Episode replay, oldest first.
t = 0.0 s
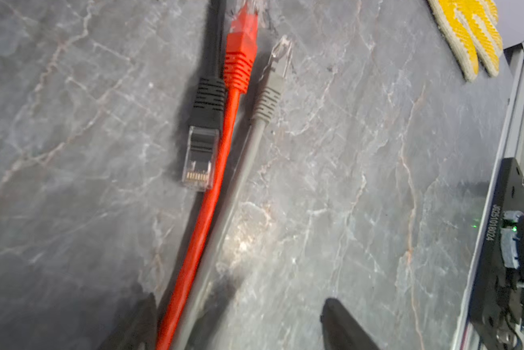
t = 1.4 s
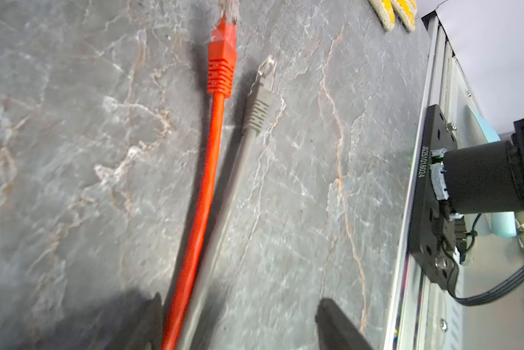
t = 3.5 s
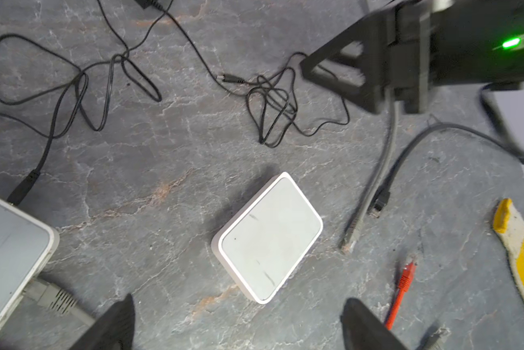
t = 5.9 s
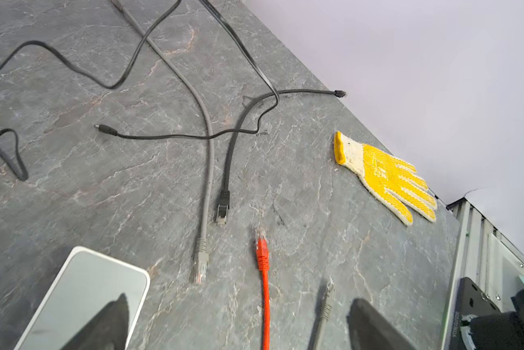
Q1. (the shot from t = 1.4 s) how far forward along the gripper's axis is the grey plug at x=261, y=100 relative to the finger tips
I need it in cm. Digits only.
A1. 8.1

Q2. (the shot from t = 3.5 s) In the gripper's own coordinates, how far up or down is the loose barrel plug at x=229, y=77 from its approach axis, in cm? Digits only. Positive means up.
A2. 2.9

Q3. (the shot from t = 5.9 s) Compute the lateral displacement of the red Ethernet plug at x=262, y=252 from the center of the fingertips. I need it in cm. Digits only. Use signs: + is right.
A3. 3.6

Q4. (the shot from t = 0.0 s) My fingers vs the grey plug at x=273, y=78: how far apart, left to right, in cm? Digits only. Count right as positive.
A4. 2.2

